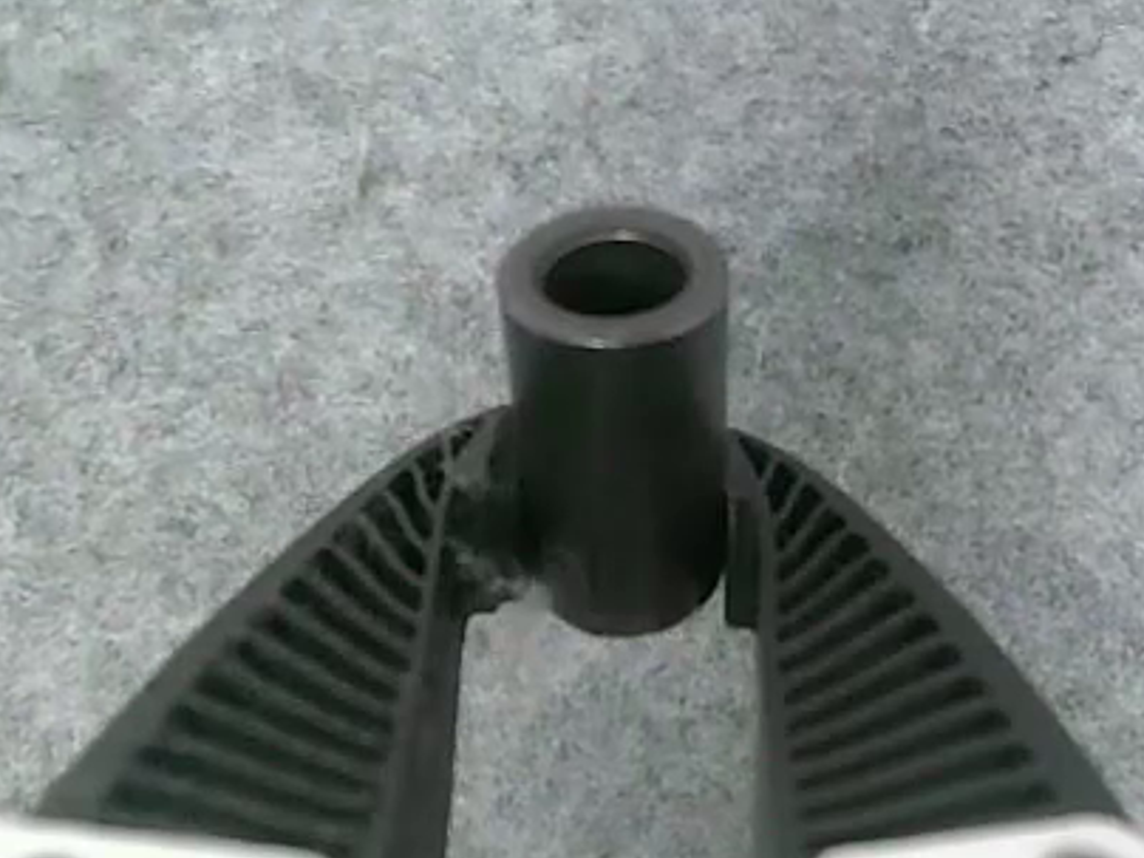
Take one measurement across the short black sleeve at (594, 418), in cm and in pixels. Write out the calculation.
Actual size ~ 4.2 cm
Opposite edges: (594, 208), (594, 632)
Size in pixels = 632 - 208 = 424 px
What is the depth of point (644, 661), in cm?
22.7
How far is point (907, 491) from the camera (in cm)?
23.8
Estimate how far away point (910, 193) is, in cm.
26.1
